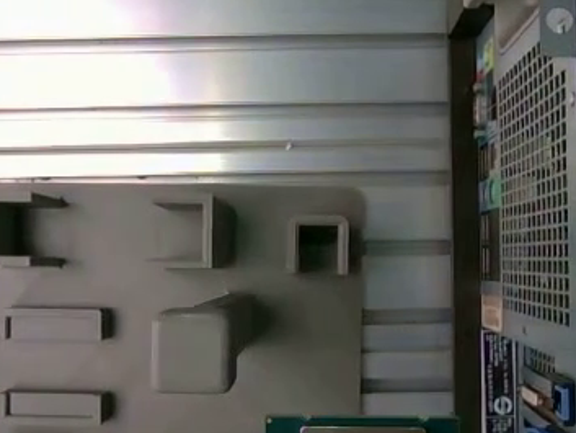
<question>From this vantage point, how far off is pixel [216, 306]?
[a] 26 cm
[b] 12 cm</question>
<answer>a</answer>
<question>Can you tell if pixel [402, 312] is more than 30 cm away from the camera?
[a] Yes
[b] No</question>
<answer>a</answer>
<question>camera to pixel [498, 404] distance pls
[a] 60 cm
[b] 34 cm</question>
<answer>b</answer>
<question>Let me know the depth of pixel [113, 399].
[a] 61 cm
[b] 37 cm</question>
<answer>b</answer>
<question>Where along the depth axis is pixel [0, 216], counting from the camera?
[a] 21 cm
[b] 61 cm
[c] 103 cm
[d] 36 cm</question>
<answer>d</answer>
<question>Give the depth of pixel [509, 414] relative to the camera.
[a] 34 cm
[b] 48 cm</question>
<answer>a</answer>
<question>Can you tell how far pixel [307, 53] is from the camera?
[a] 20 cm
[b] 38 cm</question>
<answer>b</answer>
